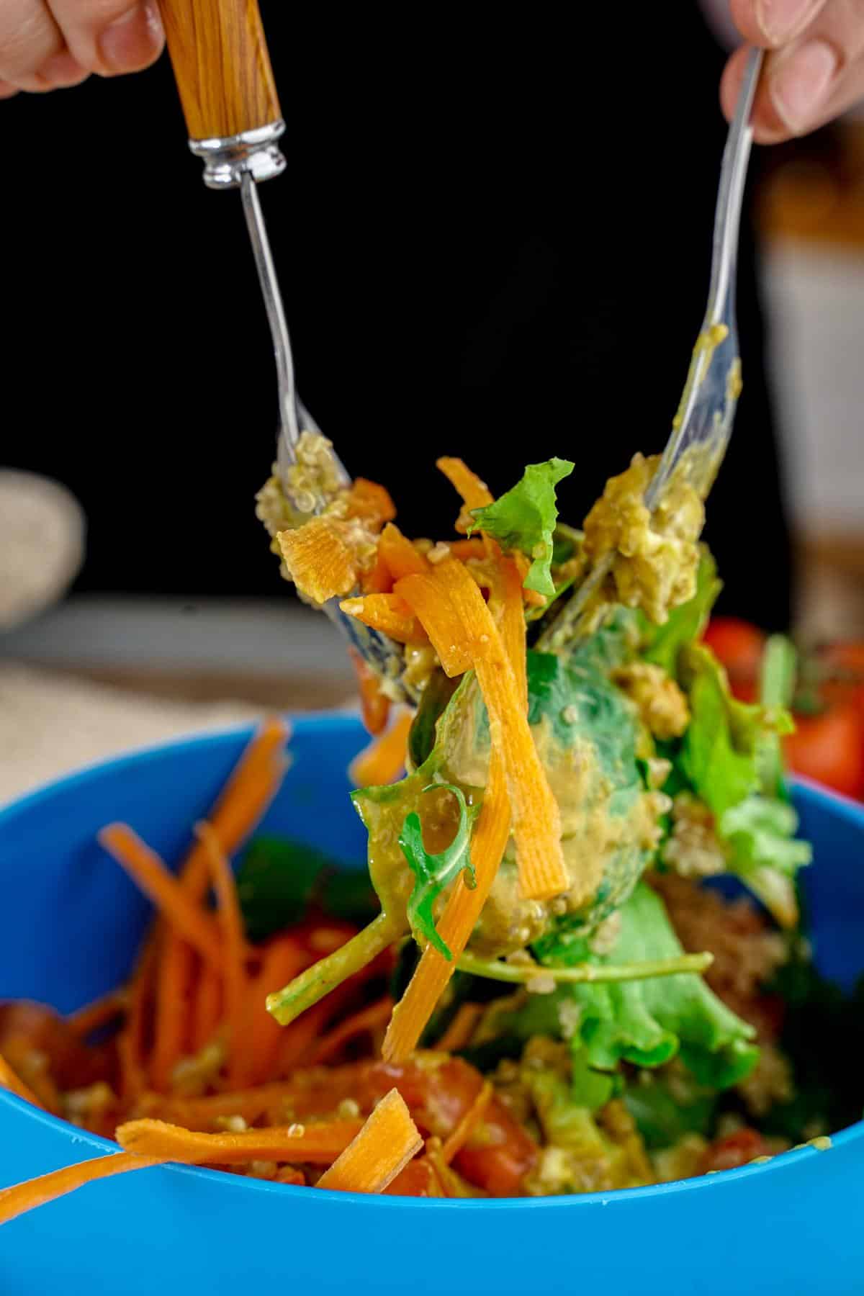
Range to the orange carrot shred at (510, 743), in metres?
0.419
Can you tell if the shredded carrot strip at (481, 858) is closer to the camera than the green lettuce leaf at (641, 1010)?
yes
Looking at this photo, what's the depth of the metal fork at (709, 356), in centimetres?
47.3
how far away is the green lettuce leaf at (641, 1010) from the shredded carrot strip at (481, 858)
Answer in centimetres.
8.6
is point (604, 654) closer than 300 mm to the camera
no
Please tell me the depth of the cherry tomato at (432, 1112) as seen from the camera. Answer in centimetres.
47.7
